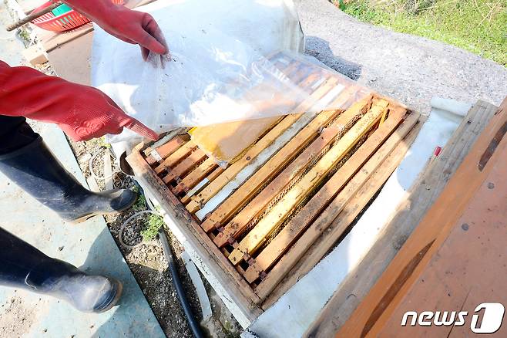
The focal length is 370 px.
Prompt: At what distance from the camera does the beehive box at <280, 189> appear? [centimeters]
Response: 62.4 centimeters.

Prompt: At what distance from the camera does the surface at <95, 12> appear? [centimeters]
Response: 60.8 centimeters.

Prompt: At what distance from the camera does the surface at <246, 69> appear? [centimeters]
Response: 75.3 centimeters.

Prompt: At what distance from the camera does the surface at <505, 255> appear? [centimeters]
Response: 32.2 centimeters.

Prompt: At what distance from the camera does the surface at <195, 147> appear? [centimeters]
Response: 70.7 centimeters.

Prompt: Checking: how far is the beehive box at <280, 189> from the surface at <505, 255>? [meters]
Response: 0.349 meters.

